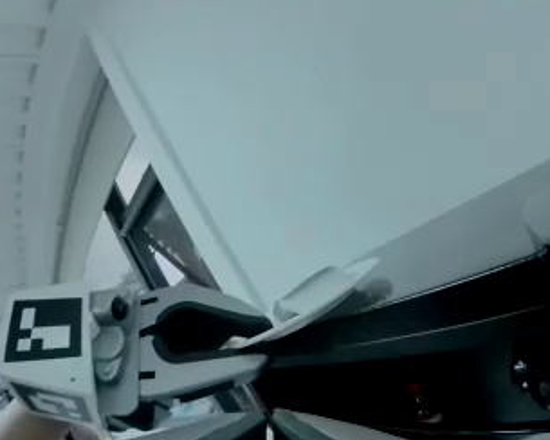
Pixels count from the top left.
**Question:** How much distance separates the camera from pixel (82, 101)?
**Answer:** About 50.6in from the camera.

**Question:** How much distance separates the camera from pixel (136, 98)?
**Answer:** About 33.5in from the camera.

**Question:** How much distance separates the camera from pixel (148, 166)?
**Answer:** About 48.3in from the camera.

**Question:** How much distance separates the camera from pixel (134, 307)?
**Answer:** About 7.5in from the camera.

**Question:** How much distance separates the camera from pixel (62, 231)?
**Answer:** About 76.3in from the camera.

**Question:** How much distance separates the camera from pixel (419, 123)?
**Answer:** About 18.4in from the camera.

